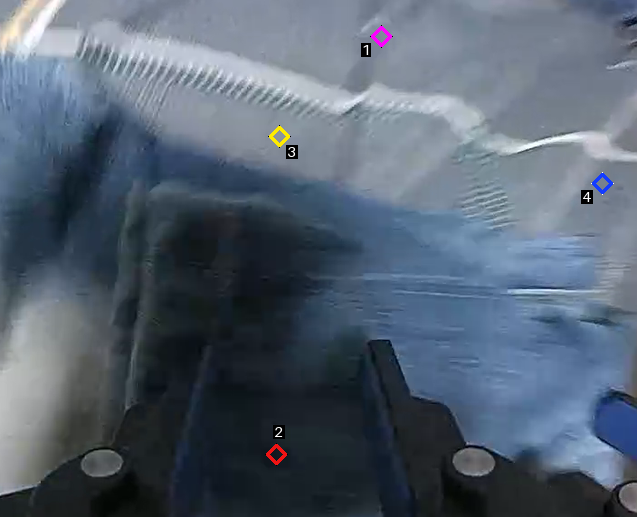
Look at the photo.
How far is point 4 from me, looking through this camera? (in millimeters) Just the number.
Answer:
264
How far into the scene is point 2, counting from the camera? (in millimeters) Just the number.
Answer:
128
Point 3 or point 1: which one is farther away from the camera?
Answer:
point 1
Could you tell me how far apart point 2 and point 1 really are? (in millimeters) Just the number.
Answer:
214
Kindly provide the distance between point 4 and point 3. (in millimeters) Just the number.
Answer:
174
